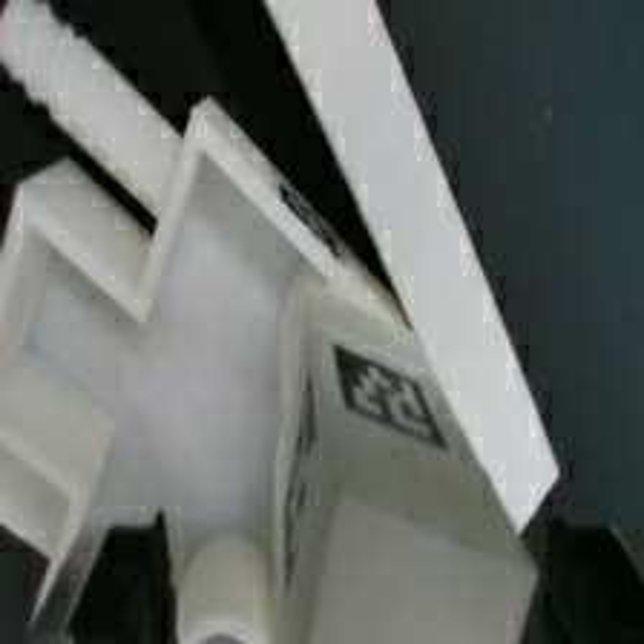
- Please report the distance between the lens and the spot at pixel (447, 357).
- I'd estimate 5.2 in.
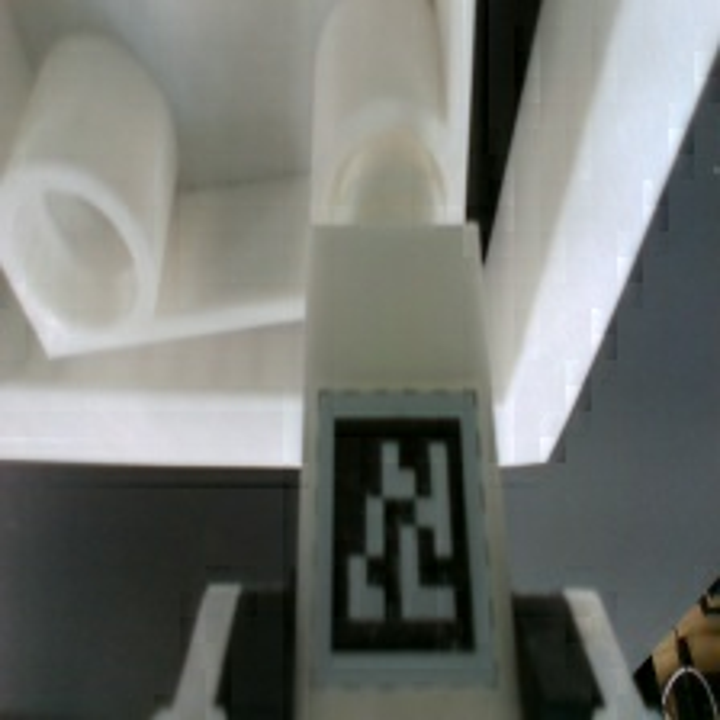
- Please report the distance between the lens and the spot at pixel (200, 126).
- I'd estimate 5.0 in.
